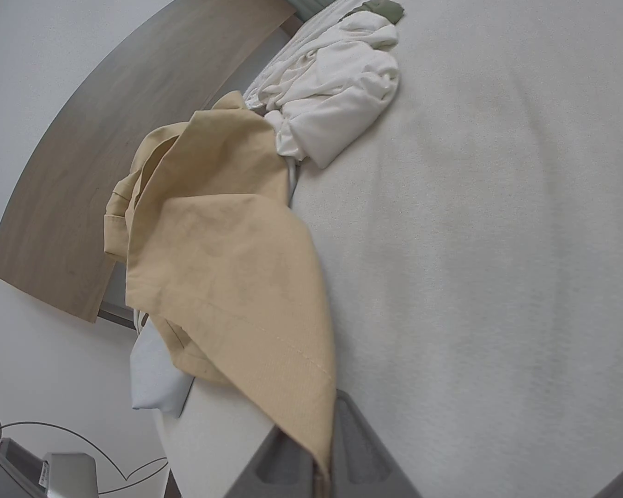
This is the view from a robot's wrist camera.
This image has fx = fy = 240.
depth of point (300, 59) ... 221 mm
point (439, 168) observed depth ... 109 mm
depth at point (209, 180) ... 201 mm
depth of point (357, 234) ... 130 mm
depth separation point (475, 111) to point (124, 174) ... 472 mm
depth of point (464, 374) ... 64 mm
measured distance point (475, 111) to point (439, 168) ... 44 mm
